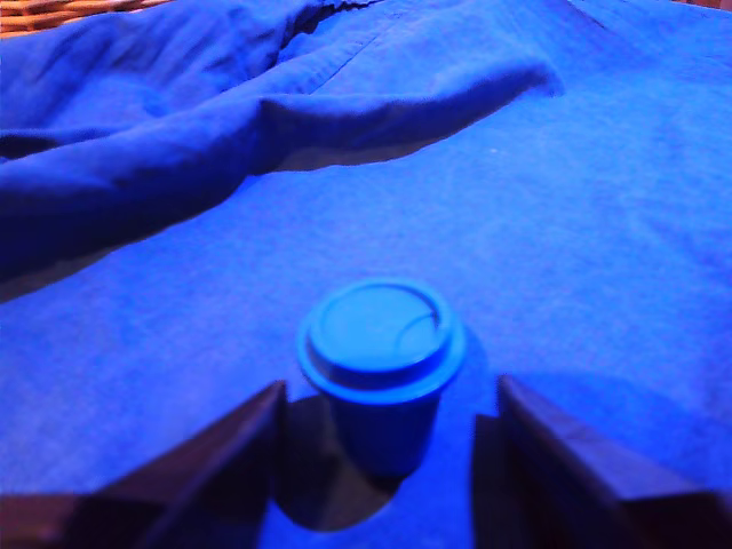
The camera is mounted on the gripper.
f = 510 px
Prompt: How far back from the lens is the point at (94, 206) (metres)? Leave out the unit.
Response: 0.168

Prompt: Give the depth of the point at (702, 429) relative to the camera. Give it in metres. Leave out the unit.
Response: 0.132

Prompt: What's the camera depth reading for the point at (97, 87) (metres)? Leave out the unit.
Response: 0.237

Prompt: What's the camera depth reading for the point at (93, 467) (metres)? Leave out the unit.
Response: 0.123

